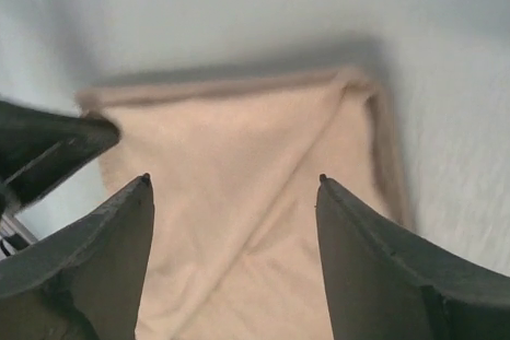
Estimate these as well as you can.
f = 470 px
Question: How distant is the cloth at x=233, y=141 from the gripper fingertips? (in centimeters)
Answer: 11

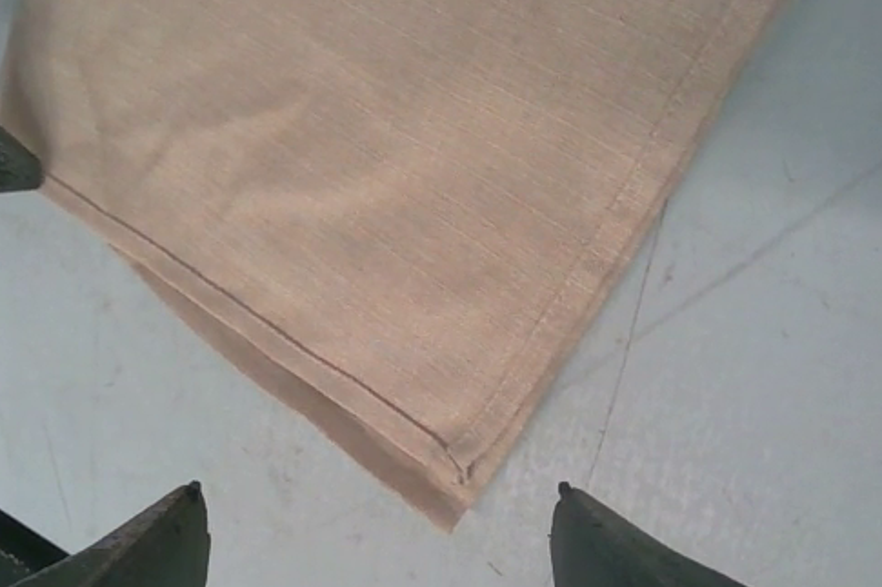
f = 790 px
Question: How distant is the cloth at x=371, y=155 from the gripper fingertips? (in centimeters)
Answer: 14

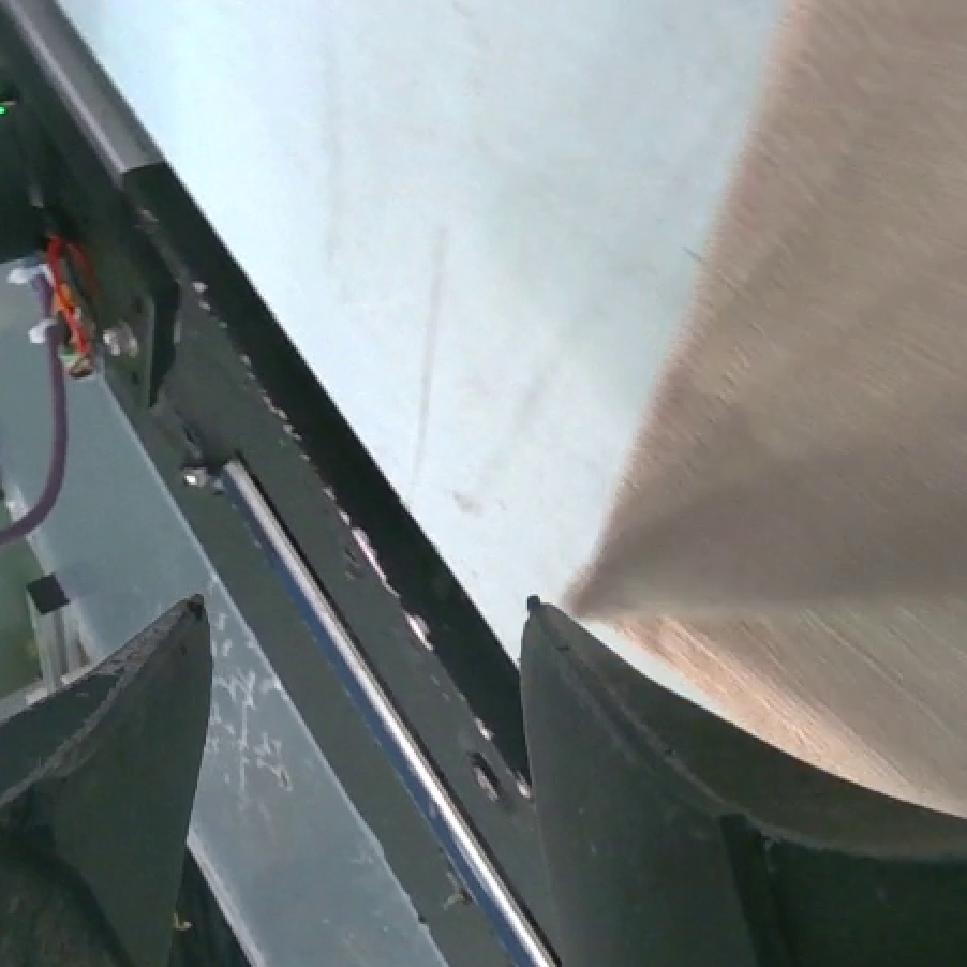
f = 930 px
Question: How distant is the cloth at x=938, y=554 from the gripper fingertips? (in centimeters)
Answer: 8

